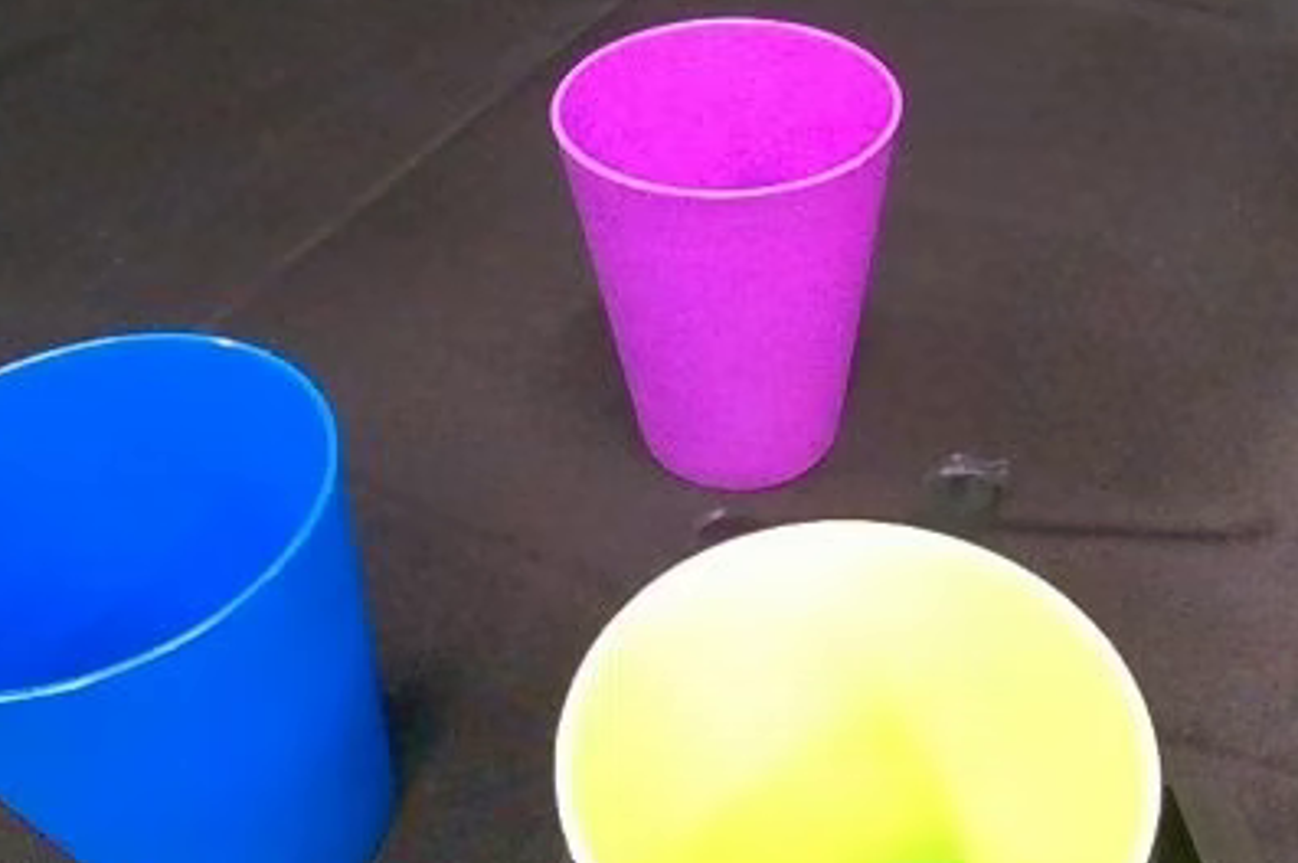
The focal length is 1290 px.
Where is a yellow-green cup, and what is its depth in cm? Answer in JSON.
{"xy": [854, 799], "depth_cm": 17.7}
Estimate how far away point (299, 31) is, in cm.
42.4
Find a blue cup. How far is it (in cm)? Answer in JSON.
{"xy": [102, 635], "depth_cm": 20.7}
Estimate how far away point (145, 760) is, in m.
0.16
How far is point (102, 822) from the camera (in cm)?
16.6
